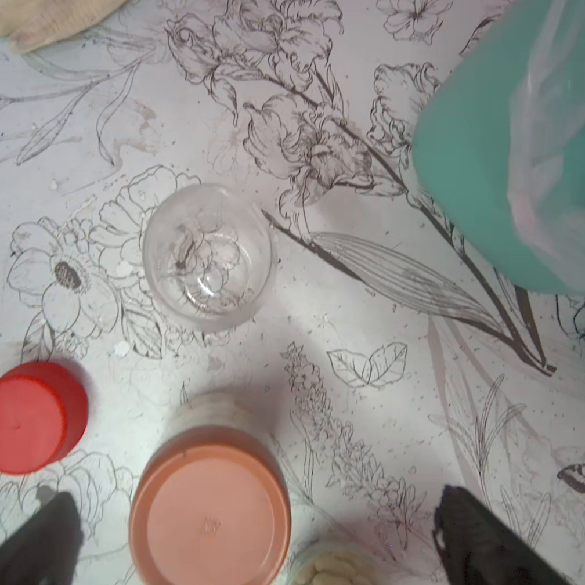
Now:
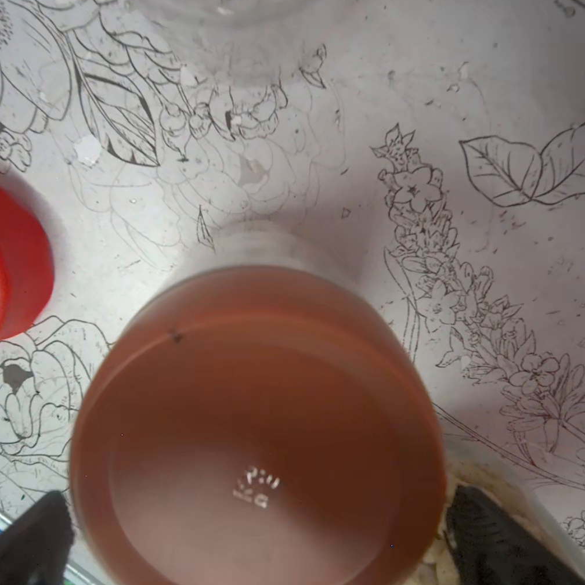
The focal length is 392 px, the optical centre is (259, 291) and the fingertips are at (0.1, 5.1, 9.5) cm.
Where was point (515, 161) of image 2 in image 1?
[356, 363]
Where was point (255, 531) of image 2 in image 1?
[209, 553]
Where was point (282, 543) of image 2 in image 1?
[221, 559]
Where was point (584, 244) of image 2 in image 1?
[400, 409]
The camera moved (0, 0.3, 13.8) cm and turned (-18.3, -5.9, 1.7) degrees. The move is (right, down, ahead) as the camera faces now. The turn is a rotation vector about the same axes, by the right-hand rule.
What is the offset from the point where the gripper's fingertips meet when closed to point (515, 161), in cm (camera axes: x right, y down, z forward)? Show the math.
Same point in image 1: (356, 363)
Lens distortion: small
Without the rotation = (356, 363) rotated by (18.3, 5.9, -1.7) degrees = (400, 233)
Parallax in x = 400 - 515 = -115 px
Pixels from centre = 400 - 259 = 141 px
Depth = (focal length * move right - pixels from centre * move ahead) / parallax = (392 * 0 - 141 * 13.8) / (-115) = (0 - 1945.8) / (-115) = -1945.8 / (-115) = 16.9 cm
Right of the camera: about 11.0 cm
Down from the camera: about -5.3 cm
Offset = (right, down, depth) - fingertips = (11.0, -5.3, 16.9) - (0.1, 5.1, 9.5) = (10.9, -10.4, 7.4) cm
Between the fingers? no
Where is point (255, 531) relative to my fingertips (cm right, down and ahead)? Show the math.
Same point in image 1: (209, 553)
Lens distortion: small, but non-square pixels can throw off triangulation
Depth by eye: about 8.7 cm
Right of the camera: about -0.1 cm
Down from the camera: about 5.0 cm
Offset = (right, down, depth) - fingertips = (-0.1, 5.0, 8.7) - (0.1, 5.1, 9.5) = (-0.2, -0.1, -0.8) cm
Between the fingers? yes
